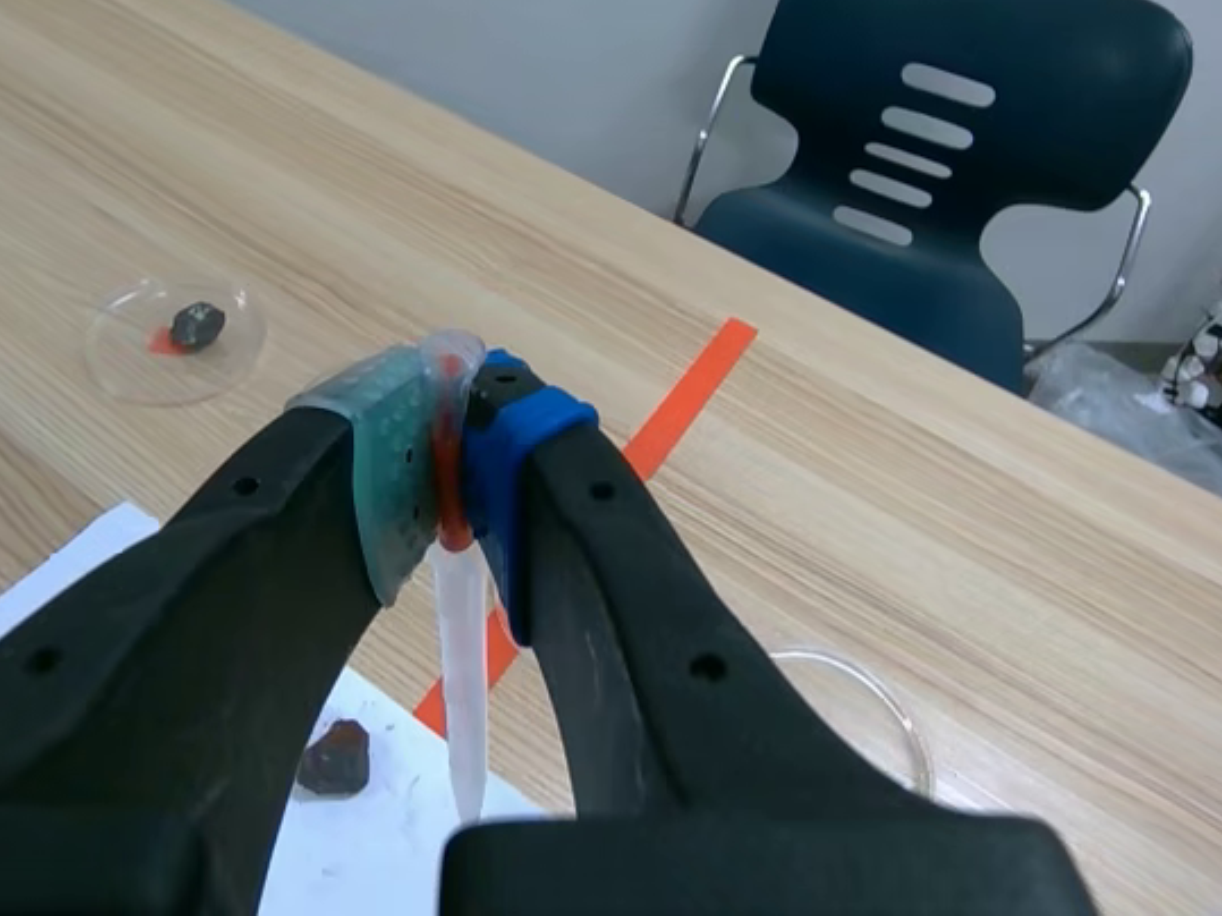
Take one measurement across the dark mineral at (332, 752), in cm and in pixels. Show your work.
True size ~ 2.5 cm
Edge pixels: (332, 724), (332, 796)
Size in pixels = 796 - 724 = 72 px
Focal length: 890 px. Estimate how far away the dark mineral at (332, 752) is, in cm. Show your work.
Depth = focal length * true size / size in pixels = 890 * 2.5 / 72 = 30.9 cm
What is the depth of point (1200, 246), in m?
1.467
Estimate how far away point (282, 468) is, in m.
0.085
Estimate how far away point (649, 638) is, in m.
0.068
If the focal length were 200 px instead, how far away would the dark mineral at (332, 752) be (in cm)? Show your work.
Depth = focal length * true size / size in pixels = 200 * 2.5 / 72 = 6.9 cm
